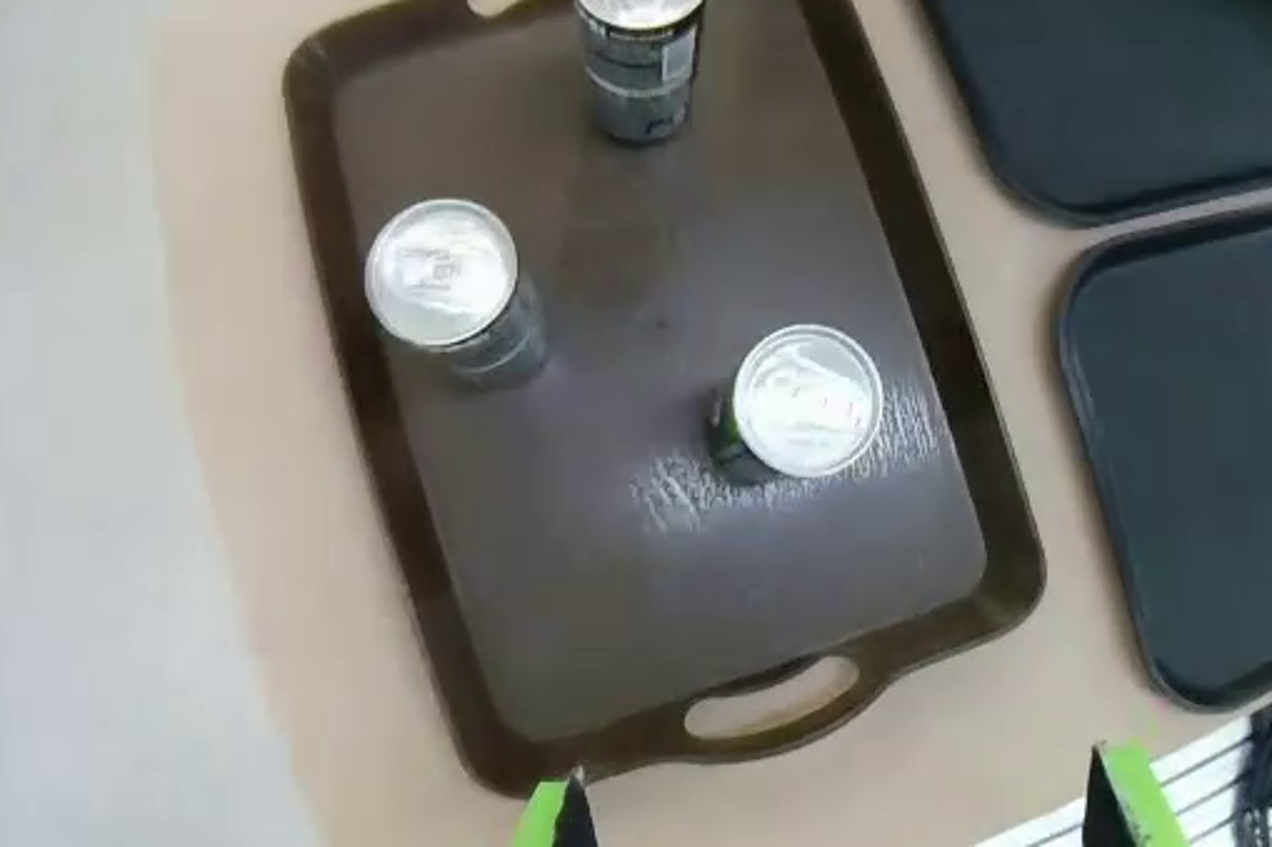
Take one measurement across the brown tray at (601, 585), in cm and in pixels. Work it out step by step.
Physical size ≈ 28.3 cm
Edge pixels: (361, 432), (943, 249)
Size in the image = sqrt((943 - 361)^2 + (432 - 249)^2) = 610 px
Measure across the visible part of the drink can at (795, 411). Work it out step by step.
Physical size ≈ 5.1 cm
Edge pixels: (795, 326), (795, 475)
Size in the image = 475 - 326 = 149 px
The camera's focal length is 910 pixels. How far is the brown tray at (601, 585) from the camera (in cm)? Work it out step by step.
Depth = focal length * physical size / size in the image = 910 * 28.3 / 610 = 42.2 cm
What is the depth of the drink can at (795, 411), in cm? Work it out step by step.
Depth = focal length * physical size / size in the image = 910 * 5.1 / 149 = 31.1 cm
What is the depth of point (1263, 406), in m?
0.467
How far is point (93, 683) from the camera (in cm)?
61.7
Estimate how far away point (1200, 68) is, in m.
0.463
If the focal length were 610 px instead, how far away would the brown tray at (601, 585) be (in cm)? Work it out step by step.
Depth = focal length * physical size / size in the image = 610 * 28.3 / 610 = 28.3 cm
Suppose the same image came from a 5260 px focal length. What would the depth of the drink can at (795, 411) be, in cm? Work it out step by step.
Depth = focal length * physical size / size in the image = 5260 * 5.1 / 149 = 180.0 cm
